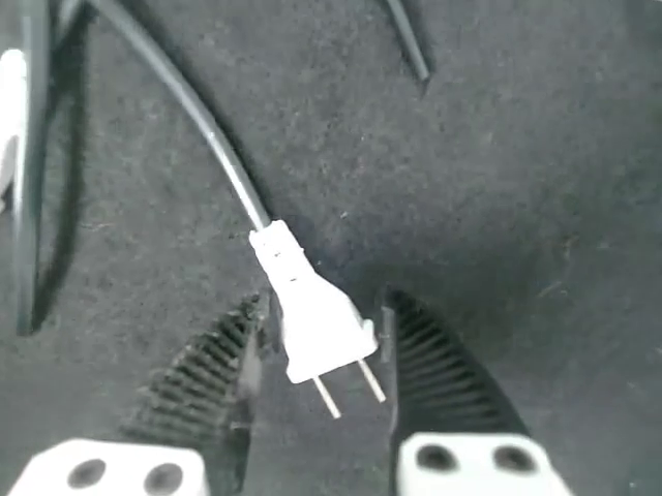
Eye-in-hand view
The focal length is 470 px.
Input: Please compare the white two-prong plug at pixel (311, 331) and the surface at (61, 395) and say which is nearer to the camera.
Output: white two-prong plug at pixel (311, 331)
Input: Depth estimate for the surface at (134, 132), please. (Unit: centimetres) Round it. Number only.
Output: 11
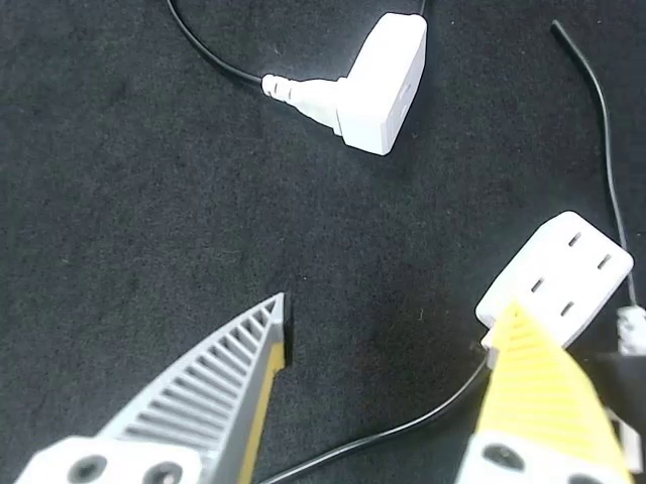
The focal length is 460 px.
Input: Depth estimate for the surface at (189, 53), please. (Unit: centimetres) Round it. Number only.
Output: 21
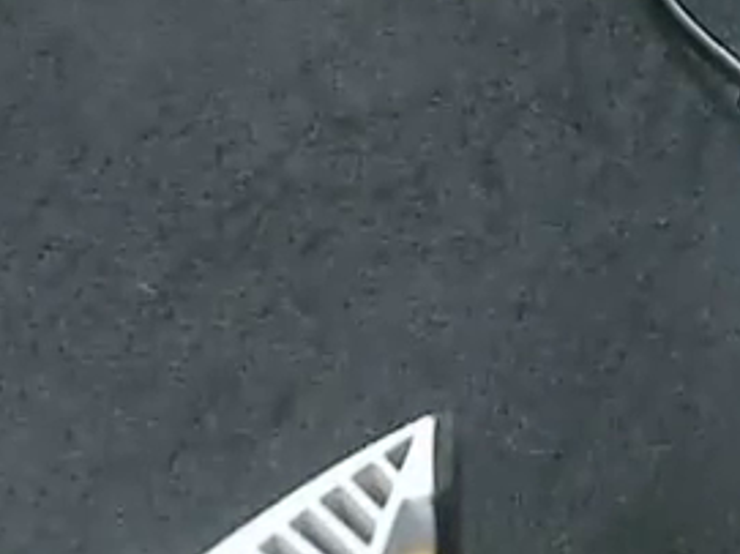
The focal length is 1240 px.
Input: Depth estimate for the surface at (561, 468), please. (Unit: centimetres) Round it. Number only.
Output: 20
